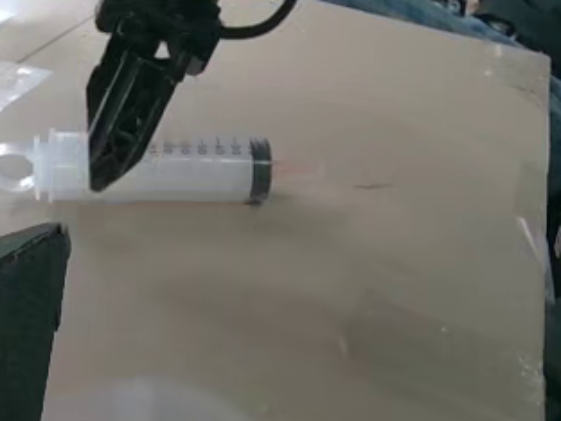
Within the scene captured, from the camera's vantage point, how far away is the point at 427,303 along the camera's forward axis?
0.37 metres

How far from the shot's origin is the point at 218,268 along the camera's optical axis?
374 millimetres

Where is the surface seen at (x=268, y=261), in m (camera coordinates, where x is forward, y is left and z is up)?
(0.384, 0.004, -0.027)

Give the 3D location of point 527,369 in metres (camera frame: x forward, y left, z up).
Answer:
(0.341, -0.118, -0.075)

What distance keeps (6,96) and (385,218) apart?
0.28m

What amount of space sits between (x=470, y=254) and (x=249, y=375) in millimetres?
159

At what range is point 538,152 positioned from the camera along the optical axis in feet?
1.70

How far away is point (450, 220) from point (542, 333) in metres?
0.10

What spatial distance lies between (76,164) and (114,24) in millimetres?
87

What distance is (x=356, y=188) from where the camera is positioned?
0.45 meters

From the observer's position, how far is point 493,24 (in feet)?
2.97

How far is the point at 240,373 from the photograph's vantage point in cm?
31.7

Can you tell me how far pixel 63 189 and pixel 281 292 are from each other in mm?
133

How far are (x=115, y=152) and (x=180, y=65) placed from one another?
2.08 inches

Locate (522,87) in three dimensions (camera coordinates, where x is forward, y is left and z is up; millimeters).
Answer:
(637, -217, 110)

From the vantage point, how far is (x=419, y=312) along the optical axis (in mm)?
366

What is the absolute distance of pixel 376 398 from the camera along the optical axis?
1.035 ft

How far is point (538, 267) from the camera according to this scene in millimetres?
407
